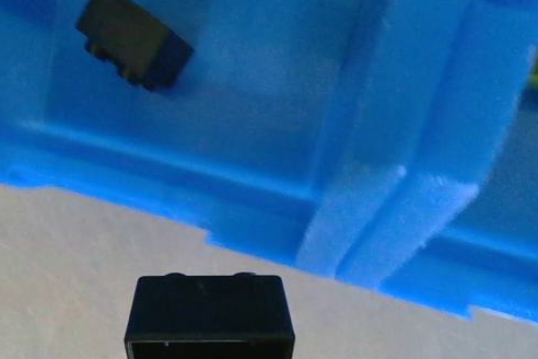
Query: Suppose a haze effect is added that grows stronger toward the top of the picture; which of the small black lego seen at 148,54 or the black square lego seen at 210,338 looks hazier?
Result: the small black lego
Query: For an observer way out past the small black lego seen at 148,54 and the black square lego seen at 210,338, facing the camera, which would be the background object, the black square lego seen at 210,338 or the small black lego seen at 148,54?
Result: the black square lego
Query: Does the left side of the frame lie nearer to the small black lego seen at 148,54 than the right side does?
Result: yes
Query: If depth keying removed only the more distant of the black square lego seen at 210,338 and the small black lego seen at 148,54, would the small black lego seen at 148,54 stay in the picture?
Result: no
